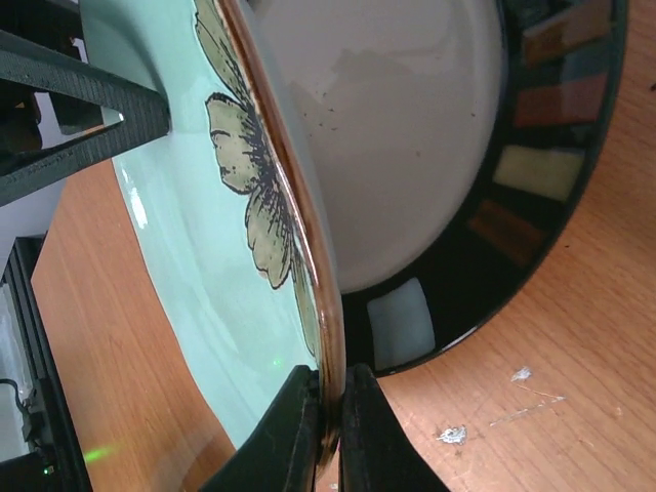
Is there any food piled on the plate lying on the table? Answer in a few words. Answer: No, there isn't.
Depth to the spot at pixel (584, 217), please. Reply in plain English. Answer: The spot at pixel (584, 217) lies at roughly 5.3 inches from the camera.
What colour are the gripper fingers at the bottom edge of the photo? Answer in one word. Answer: Black
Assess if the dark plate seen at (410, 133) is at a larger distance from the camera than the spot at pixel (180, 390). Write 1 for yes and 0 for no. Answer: 0
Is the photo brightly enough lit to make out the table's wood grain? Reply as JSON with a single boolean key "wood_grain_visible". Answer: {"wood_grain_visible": true}
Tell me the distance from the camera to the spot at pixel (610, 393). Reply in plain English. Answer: The spot at pixel (610, 393) sits 5.0 inches from the camera.
